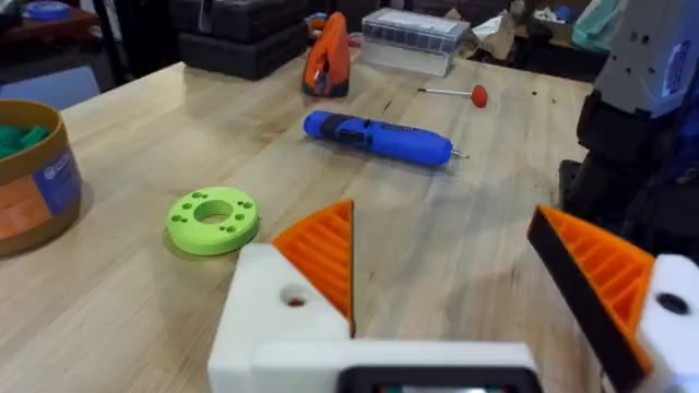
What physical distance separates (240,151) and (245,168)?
4.4 cm

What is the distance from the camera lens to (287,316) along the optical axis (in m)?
0.123

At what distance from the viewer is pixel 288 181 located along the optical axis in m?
0.483

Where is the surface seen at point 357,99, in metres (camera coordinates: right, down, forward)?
(0.020, -0.175, 0.693)

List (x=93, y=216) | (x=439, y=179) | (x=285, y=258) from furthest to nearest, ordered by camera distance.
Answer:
(x=439, y=179) > (x=93, y=216) > (x=285, y=258)

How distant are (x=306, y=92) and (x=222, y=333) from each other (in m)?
0.615

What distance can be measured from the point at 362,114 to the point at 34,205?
0.447m

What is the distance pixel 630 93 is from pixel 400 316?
278 mm

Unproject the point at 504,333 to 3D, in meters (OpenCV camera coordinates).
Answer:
(0.132, 0.112, 0.334)

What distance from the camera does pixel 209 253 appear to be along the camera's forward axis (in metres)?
0.374

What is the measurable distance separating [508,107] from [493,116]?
0.187ft

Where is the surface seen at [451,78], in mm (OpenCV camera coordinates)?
(214, -249, 809)

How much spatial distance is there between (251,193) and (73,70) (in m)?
1.292

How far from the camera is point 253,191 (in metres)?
0.465

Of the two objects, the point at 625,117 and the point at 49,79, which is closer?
the point at 625,117

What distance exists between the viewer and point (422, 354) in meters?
0.100

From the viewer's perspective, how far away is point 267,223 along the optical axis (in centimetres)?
42.1

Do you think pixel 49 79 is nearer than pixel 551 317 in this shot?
No

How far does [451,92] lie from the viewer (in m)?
0.744

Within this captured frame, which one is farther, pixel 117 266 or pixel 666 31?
pixel 117 266

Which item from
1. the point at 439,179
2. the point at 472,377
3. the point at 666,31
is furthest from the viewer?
the point at 439,179

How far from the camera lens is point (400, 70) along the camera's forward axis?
2.697ft

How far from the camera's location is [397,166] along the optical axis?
530 millimetres
